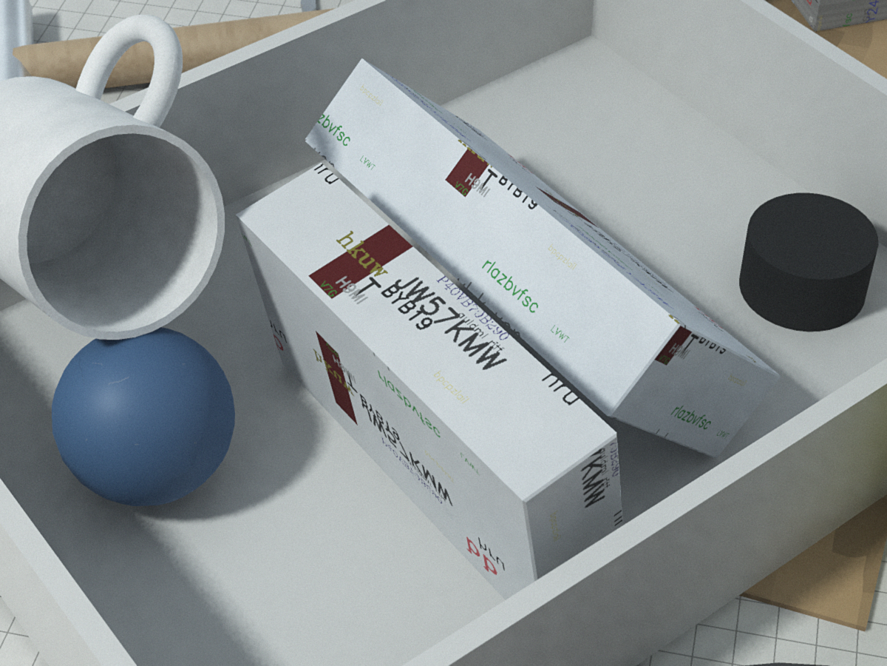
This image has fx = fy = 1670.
[INFO] farther from camera (the ball at (143, 417) vs the mug at (107, 198)): the mug
[INFO] line length the mug at (107, 198) to the spot at pixel (844, 274): 0.300 metres
[INFO] camera depth of the box at (431, 385): 0.552 metres
